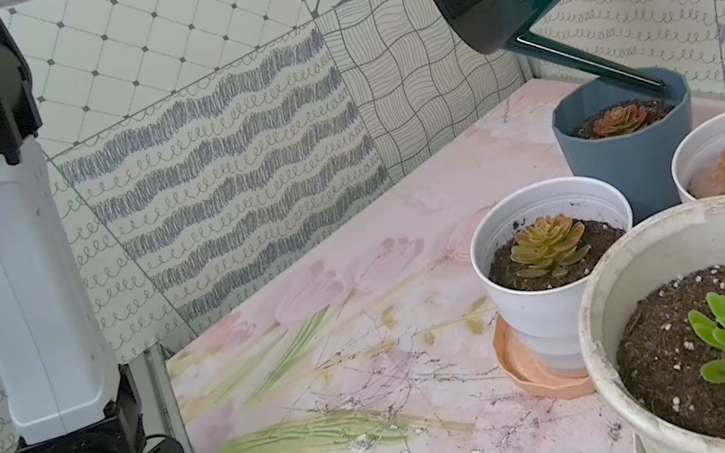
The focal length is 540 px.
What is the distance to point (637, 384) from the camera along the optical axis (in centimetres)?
28.0

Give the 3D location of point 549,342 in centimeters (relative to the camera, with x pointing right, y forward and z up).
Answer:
(14.3, 39.0, -8.3)

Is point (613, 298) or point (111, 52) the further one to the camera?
point (111, 52)

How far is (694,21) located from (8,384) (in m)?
0.78

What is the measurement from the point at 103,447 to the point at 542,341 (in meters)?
0.34

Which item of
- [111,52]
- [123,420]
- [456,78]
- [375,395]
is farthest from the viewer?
[456,78]

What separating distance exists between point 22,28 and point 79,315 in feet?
1.25

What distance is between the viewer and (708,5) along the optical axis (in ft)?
1.92

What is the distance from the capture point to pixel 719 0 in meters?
0.57

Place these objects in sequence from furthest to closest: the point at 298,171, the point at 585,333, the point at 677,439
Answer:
the point at 298,171 → the point at 585,333 → the point at 677,439

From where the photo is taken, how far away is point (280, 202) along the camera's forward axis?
0.85 m

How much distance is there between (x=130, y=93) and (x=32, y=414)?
39.5 cm

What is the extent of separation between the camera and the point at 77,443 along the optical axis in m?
0.47

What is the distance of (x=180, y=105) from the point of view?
760 mm

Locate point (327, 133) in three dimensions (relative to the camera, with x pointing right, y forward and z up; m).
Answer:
(-0.044, 0.850, 0.134)

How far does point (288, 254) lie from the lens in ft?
2.89

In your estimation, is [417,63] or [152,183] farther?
[417,63]

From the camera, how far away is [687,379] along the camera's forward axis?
0.870ft

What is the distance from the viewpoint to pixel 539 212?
45.5cm

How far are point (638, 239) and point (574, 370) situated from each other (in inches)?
5.47

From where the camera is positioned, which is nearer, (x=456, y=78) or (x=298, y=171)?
(x=298, y=171)

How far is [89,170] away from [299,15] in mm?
317

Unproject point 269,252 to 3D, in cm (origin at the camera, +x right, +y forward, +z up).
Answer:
(-12.6, 86.5, -3.4)
